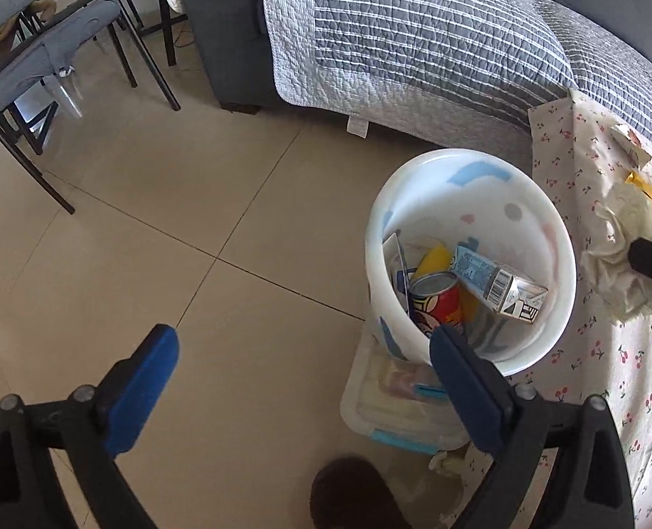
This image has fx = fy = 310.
Prompt: Of the two, pixel (103, 164) and pixel (190, 274), which is closest to the camera?
Response: pixel (190, 274)

Prompt: Estimate the distance between the camera and pixel (427, 86). [meters] No need to be exact.
Response: about 0.44 m

Prompt: Measure the straight-line distance from pixel (563, 250) to pixel (481, 137). [meters] No need to be exact.
Response: about 0.35 m

Prompt: quick q: pixel (430, 219) farther from cam than pixel (481, 137)?
Response: no

Prompt: Tell me if pixel (147, 13) is farther away than pixel (563, 250).
Response: yes

Prompt: So how far is pixel (430, 219) from pixel (103, 164) in meters? No need to be exact.
Response: about 0.88 m

Prompt: Roughly how far is pixel (190, 274) from pixel (147, 13) in the actual scene in meters? No need to be exact.
Response: about 2.08 m

